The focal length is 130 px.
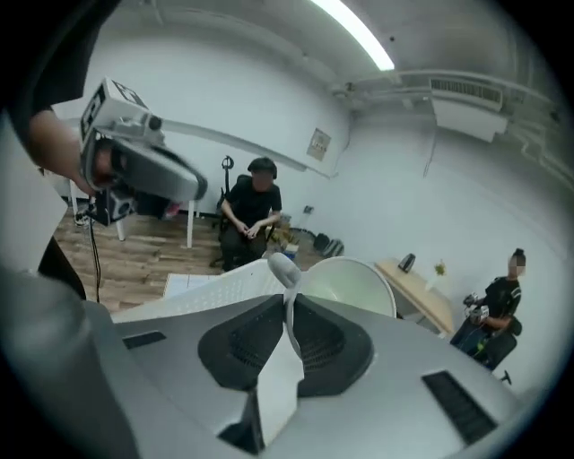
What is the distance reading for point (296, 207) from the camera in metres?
2.989

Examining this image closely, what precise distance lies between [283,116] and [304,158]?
846mm

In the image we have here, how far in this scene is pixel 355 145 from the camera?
8.004 feet

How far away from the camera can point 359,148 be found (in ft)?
7.807

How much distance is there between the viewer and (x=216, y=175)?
1998 mm

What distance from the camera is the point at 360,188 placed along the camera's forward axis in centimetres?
236.9

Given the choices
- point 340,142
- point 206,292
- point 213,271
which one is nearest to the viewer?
point 206,292

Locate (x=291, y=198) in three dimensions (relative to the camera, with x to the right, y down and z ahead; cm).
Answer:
(6.1, -63.9, 282.8)

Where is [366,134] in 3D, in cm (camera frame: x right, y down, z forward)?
(160.4, -192.8, 223.1)

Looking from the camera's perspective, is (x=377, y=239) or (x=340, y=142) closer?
(x=377, y=239)

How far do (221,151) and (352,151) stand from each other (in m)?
2.530

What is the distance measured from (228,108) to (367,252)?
127.49 inches

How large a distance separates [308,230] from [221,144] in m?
2.597

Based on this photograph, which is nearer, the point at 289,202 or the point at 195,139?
the point at 195,139

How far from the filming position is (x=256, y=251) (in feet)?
3.968

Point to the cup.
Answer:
(354,281)

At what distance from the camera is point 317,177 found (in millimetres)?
2826

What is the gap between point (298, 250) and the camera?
8.075ft
